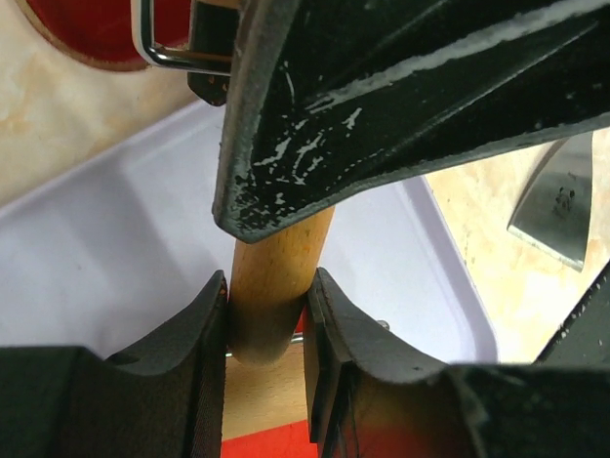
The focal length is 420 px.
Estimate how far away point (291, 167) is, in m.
0.079
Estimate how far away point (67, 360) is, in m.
0.034
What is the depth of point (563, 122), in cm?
6.3
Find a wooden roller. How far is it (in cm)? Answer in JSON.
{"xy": [275, 263], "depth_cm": 10.9}
